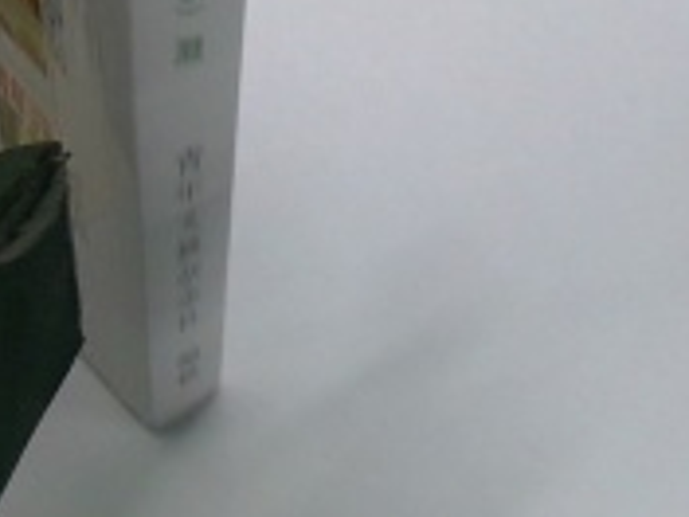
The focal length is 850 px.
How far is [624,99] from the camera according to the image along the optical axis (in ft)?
0.794

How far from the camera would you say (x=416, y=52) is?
244 millimetres

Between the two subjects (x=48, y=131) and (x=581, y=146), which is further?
(x=581, y=146)

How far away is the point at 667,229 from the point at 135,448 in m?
0.138

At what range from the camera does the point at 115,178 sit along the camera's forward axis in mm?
126

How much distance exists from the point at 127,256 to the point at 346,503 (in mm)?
66

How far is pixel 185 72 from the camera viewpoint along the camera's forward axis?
114mm

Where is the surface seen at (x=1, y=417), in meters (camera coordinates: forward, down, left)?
(0.085, 0.016, 0.034)

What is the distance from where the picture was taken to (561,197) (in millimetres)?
217

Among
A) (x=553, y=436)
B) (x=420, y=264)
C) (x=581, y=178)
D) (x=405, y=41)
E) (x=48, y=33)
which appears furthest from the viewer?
(x=405, y=41)

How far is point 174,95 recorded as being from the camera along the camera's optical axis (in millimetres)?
115

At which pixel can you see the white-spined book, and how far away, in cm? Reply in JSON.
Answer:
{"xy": [185, 72], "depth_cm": 11.4}

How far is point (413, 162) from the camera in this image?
219mm

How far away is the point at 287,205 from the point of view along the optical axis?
0.206m

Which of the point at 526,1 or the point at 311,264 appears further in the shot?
the point at 526,1

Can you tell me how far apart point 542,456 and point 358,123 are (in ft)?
0.321

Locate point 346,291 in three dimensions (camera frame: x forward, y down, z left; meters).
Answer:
(0.194, 0.007, 0.000)

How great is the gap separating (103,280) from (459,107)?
12.1 centimetres
